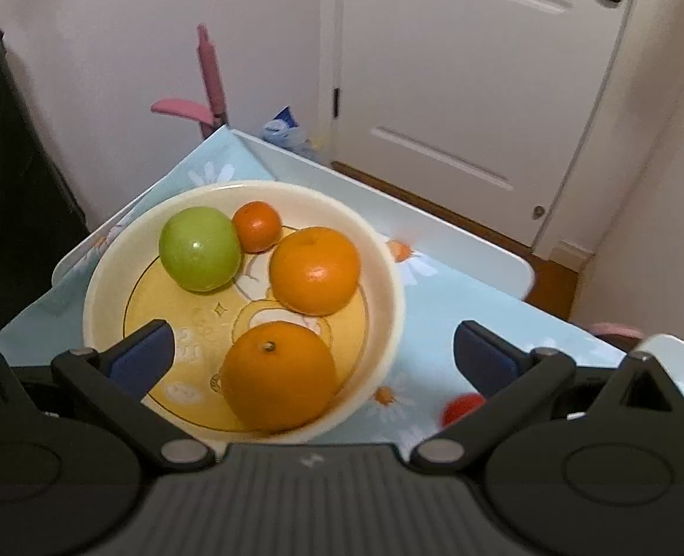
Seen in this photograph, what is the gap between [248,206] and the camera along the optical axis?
0.306 metres

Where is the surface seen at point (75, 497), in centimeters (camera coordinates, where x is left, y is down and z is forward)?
(3.3, 3.0, 4.4)

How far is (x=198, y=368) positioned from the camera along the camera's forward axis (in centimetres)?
26.2

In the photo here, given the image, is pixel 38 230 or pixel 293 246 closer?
pixel 293 246

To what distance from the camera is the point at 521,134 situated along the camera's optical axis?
110.7 cm

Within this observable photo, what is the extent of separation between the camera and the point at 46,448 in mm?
51

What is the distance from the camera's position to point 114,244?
0.277 meters

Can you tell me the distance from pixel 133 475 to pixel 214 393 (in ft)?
0.698

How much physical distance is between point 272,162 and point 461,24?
90.7 cm

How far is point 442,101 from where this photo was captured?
1.168 metres

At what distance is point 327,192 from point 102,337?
0.652 feet

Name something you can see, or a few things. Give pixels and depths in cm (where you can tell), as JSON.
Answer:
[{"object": "small tangerine", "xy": [257, 226], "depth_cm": 30.0}, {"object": "green apple", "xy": [200, 249], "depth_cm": 26.3}, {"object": "cream plate", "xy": [100, 294], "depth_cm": 25.7}, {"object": "red tomato", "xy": [460, 409]}]

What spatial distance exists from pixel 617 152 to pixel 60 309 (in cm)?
122.6

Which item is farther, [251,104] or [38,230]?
[251,104]

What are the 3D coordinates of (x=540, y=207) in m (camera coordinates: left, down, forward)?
(-0.616, -0.200, 1.245)

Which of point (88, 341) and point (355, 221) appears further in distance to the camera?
point (355, 221)

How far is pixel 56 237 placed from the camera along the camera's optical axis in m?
0.539

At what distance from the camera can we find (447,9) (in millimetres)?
953
